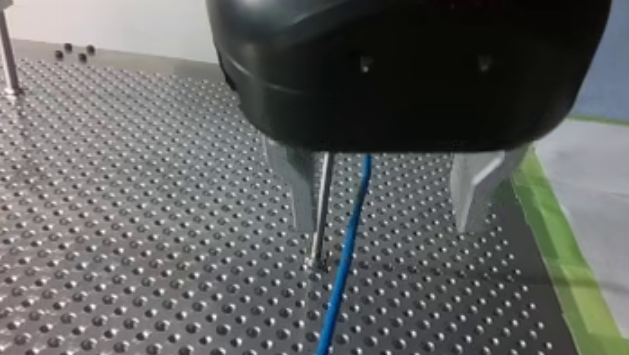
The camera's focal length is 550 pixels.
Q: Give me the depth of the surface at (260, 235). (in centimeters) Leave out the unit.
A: 45.9
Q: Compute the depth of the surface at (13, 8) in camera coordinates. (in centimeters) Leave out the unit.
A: 119.7
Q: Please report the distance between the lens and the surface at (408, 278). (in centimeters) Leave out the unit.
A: 42.9
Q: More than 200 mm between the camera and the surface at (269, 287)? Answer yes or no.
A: yes
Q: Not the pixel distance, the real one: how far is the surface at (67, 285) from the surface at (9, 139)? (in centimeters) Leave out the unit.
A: 22.3
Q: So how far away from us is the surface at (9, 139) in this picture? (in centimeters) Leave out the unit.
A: 54.5
